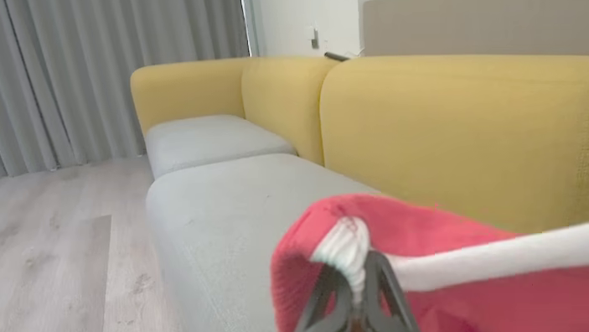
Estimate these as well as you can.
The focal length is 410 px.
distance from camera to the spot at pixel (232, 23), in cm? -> Roughly 360.4 cm.
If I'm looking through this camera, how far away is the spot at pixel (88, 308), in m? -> 1.353 m from the camera.
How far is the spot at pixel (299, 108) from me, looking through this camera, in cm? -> Estimated at 182.9 cm.
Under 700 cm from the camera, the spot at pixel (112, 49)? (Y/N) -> Y.
